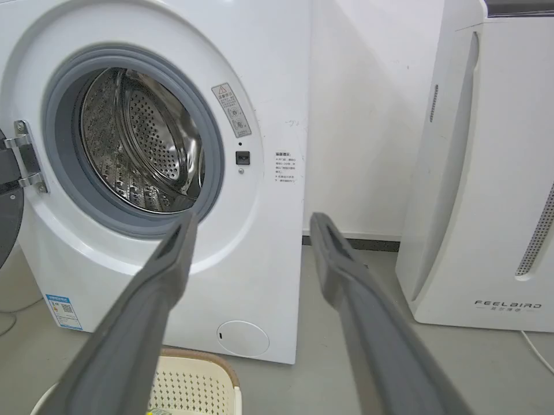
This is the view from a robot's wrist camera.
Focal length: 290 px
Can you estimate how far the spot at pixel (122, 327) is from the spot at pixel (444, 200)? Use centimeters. Around 68.5 cm.
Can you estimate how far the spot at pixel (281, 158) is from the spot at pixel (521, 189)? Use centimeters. Around 45.9 cm.
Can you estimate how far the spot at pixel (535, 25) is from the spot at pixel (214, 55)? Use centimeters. Around 48.5 cm.
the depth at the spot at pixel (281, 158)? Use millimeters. Around 417 mm.
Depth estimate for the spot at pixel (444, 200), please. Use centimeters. Around 62.7 cm.
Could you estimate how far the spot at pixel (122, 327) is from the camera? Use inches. Around 2.5 in.
